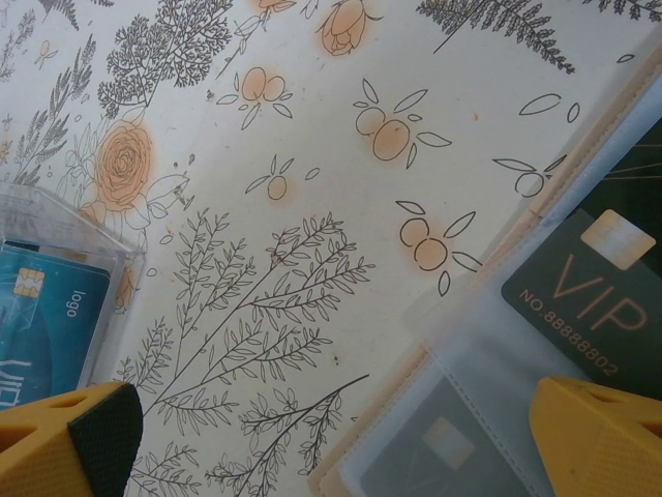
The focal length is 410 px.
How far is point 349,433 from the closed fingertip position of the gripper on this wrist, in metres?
0.038

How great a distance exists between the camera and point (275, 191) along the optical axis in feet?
0.472

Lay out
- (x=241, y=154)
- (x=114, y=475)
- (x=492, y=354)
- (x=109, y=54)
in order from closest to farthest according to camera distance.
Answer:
(x=114, y=475) < (x=492, y=354) < (x=241, y=154) < (x=109, y=54)

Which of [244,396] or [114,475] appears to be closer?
[114,475]

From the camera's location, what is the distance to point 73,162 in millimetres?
204

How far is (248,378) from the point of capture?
5.65 inches

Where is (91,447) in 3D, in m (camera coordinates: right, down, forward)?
(-0.045, 0.038, 0.077)

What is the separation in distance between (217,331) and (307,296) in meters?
0.041

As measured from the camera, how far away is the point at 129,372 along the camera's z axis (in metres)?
0.173

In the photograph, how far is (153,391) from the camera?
165 millimetres

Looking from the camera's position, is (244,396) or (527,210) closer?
(527,210)

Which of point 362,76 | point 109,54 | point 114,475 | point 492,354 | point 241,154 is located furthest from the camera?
point 109,54

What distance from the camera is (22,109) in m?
0.232

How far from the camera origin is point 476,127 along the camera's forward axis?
0.113 metres

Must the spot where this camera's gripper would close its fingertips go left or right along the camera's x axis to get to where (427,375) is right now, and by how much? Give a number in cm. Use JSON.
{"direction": "right", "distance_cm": 2.7}

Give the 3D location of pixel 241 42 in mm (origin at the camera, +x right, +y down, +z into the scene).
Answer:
(-33, -80, 156)

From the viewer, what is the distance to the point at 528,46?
10.8 centimetres

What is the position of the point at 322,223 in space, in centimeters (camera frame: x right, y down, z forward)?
(-0.1, -0.8, 13.4)

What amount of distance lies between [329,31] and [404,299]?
9.3cm

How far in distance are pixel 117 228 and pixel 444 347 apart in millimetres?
151

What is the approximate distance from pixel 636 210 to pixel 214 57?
0.498 feet

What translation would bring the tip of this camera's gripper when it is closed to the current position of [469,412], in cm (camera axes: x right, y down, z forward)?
(3.6, 0.9, 1.4)

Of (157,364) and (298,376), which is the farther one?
(157,364)

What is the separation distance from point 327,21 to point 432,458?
141mm

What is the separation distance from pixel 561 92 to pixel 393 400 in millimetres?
95

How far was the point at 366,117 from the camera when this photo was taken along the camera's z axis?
0.129 m

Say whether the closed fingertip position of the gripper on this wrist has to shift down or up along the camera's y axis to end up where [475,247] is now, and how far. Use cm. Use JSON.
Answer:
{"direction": "up", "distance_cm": 3.5}
